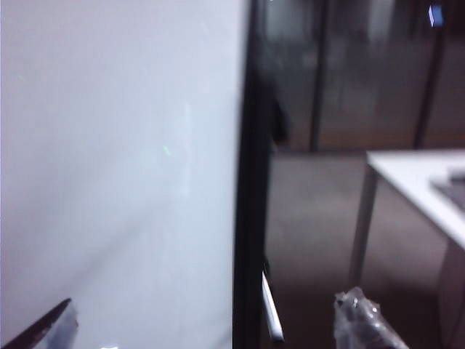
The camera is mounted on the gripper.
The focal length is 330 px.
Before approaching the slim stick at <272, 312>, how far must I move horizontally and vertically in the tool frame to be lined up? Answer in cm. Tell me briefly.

Move 5.3cm to the right and 31.6cm down.

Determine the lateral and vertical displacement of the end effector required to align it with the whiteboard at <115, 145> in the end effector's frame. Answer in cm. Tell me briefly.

You'd move 12.5cm to the left and 7.6cm down.

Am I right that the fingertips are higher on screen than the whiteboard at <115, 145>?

No.

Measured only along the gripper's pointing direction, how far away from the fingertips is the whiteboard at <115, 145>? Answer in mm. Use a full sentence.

The gripper's remaining advance to be level with the whiteboard at <115, 145> is 251mm.

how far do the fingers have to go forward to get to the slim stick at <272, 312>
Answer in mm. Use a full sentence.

The fingertips would come level with the slim stick at <272, 312> after a forward move of 226mm.

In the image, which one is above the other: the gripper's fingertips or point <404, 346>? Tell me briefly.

In the image, the gripper's fingertips are above point <404, 346>.

